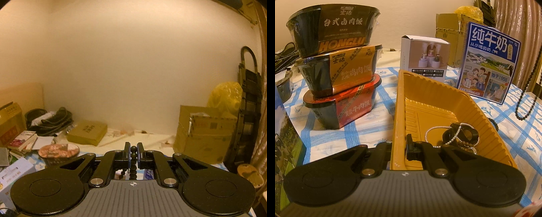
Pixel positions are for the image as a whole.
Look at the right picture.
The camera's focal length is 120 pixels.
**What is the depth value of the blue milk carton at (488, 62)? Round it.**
14 in

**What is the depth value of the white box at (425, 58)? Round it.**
14 in

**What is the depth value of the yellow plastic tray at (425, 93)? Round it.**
13 in

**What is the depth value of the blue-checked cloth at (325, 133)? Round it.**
9 in

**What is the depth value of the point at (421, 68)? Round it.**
14 in

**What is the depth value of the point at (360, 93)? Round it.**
10 in

